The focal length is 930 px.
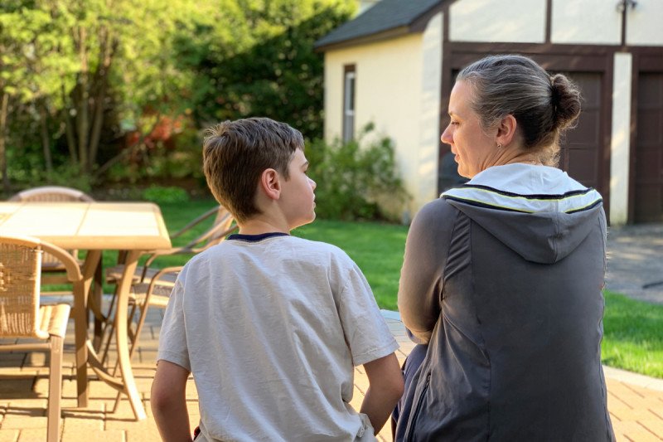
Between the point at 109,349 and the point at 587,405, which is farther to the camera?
the point at 109,349

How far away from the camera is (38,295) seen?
340 centimetres

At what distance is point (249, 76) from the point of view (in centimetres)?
1655

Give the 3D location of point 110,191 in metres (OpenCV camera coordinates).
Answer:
(-3.94, -0.52, 16.66)

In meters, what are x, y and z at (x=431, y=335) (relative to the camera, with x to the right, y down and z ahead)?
(0.22, 0.25, 2.06)

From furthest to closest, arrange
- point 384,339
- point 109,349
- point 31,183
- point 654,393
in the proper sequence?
point 31,183, point 109,349, point 654,393, point 384,339

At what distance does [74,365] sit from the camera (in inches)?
188

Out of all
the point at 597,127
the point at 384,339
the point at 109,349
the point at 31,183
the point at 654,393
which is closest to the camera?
the point at 384,339

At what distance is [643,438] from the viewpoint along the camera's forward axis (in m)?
3.67

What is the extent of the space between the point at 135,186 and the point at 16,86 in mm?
3491

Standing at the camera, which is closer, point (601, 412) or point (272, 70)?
point (601, 412)

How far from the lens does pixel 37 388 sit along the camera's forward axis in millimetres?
4352

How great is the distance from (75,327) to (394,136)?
9929mm

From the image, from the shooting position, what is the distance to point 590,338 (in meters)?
1.92

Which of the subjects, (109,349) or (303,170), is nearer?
(303,170)

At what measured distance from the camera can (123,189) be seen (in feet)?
55.8

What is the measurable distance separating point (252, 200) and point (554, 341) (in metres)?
0.67

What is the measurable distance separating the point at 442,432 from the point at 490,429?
0.34 feet

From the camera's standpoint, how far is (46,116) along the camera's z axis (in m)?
16.1

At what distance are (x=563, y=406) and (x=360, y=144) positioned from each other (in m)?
12.8

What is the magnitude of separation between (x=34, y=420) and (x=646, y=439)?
2.47 metres

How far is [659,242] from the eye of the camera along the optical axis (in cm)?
1112

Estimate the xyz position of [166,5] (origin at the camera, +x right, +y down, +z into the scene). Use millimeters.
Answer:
(-2565, -3360, 14547)
